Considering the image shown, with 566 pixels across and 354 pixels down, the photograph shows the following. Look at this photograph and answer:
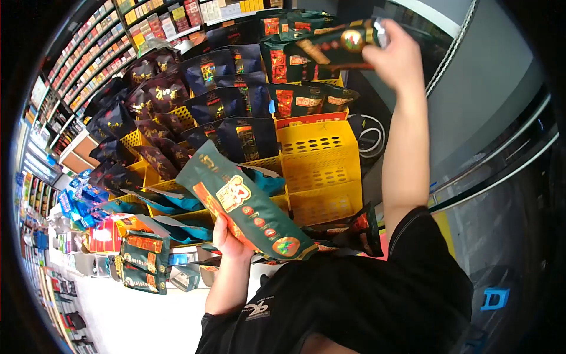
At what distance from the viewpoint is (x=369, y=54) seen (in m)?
0.181

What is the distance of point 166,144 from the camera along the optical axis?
437 mm

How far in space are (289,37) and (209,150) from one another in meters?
0.462

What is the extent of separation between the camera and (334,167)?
26.38 inches

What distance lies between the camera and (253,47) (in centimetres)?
38.1

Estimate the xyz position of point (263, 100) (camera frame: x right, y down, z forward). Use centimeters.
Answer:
(-8.0, -25.3, 49.6)

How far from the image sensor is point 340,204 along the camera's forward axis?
2.263ft

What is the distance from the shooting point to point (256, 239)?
264 mm

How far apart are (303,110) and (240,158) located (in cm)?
23.5

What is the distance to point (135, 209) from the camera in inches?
19.20

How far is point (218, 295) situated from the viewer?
1.038 feet

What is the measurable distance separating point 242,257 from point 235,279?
5.7 cm

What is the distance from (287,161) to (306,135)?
12.5 centimetres

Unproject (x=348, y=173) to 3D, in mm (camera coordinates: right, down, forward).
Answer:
(224, -43, 659)

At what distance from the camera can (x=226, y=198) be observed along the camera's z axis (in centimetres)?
22.8

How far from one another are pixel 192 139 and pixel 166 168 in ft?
0.481

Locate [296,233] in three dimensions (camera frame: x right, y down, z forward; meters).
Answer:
(0.009, 0.069, 0.253)
